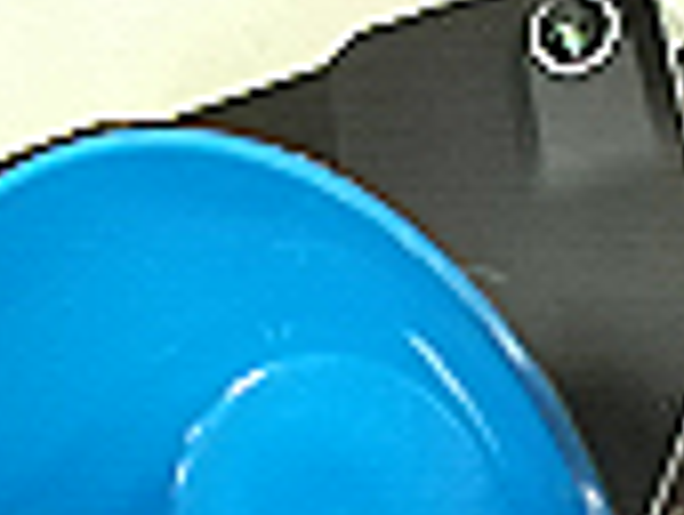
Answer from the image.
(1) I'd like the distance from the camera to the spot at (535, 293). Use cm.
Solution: 42.4
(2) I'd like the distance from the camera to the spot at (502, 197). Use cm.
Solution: 44.2
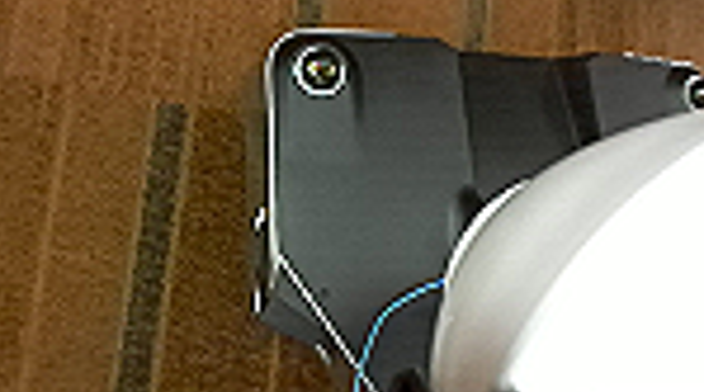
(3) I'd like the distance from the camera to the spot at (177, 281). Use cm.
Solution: 67.3
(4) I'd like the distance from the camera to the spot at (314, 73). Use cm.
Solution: 47.0
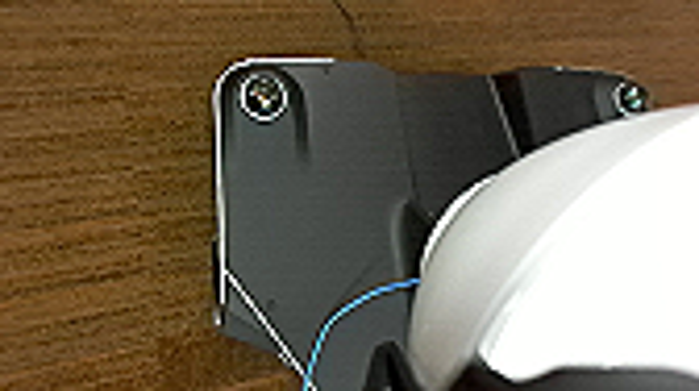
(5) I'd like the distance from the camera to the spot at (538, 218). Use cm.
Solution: 11.5
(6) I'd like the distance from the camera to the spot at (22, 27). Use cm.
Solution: 63.8
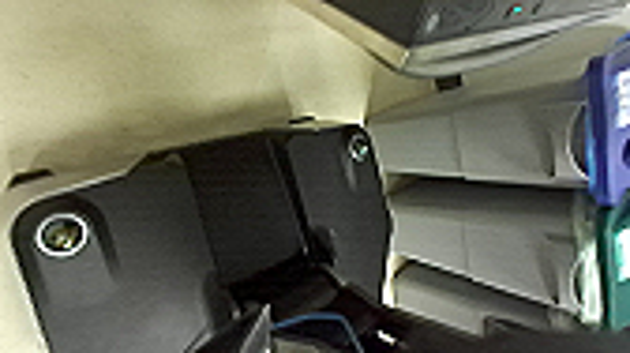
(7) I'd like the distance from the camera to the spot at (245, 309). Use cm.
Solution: 50.0
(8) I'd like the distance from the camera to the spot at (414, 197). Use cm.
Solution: 115.0
